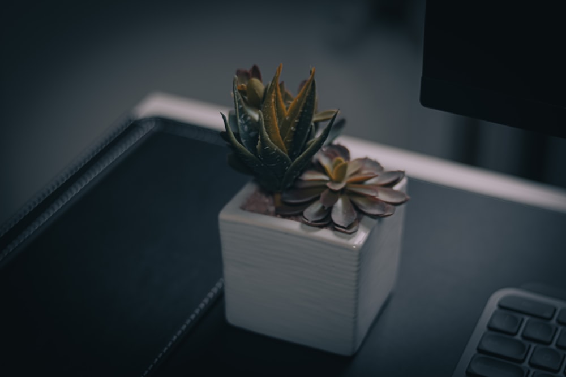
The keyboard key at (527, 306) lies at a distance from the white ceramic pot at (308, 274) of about 4.7 inches.
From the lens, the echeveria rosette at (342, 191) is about 21.3 inches away.
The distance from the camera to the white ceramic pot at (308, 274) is 21.0 inches.
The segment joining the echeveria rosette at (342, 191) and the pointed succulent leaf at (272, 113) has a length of 2.1 inches.
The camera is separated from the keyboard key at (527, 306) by 22.4 inches.
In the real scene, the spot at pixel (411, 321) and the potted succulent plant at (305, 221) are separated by 3.7 inches, point to point.
